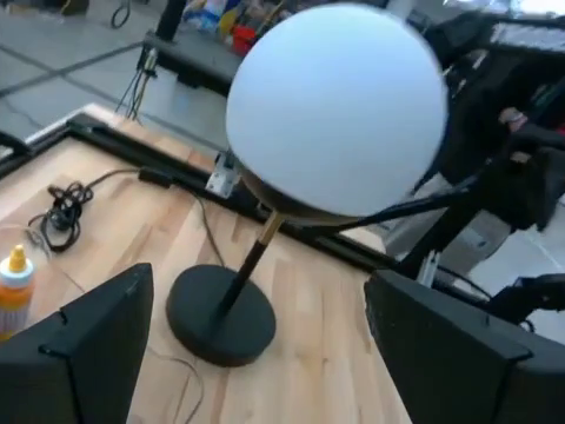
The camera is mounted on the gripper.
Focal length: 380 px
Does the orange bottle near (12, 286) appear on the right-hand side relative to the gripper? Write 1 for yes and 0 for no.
0
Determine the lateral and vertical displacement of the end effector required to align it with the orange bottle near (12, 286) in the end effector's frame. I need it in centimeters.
20.5 cm left and 12.0 cm down.
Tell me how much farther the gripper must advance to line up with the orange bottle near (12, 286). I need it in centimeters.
20.0 cm.
